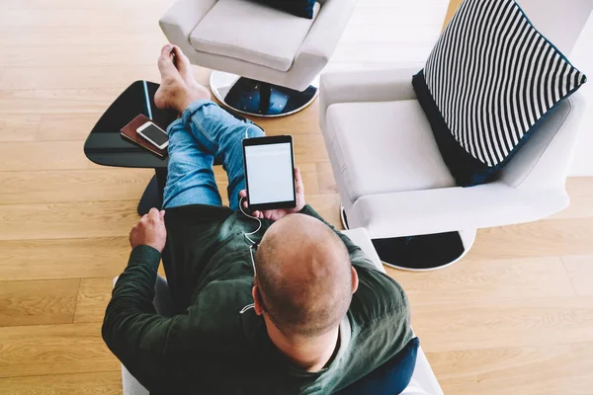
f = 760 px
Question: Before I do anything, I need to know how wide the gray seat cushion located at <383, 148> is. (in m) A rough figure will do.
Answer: About 0.52m

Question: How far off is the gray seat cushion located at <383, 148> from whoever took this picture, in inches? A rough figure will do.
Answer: About 114in

